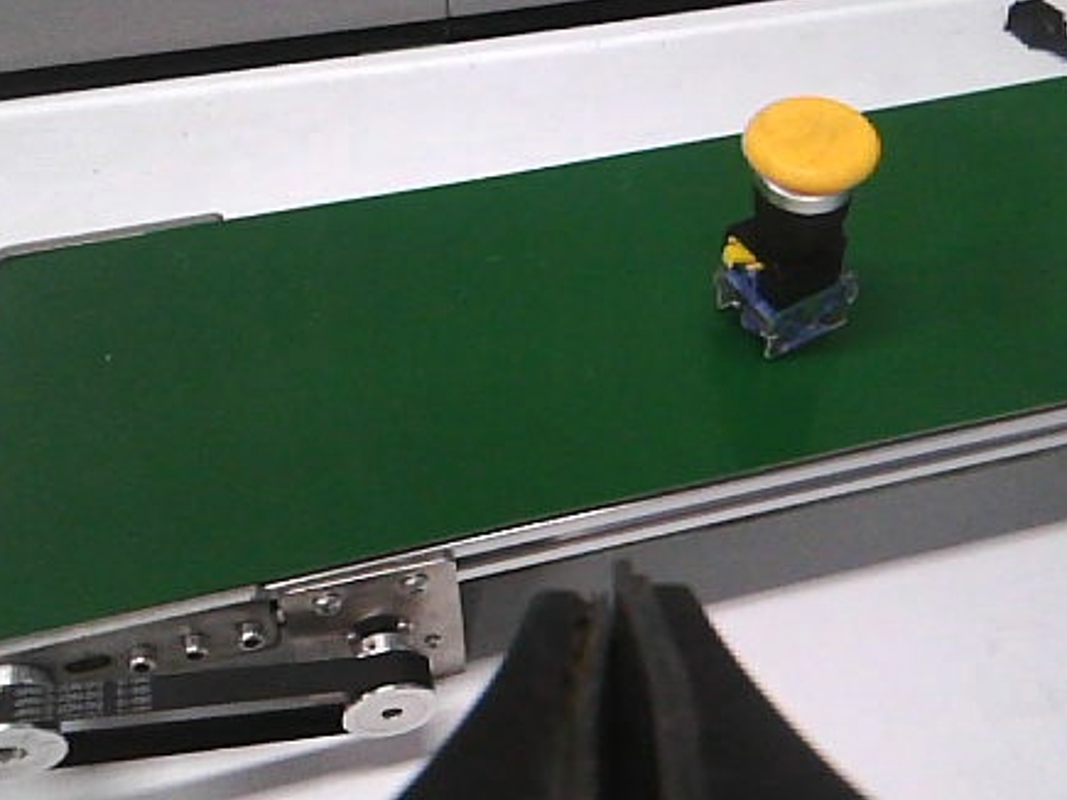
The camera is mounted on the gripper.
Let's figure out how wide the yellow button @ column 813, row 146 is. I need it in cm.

3.7 centimetres.

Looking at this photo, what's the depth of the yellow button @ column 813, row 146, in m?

0.330 metres.

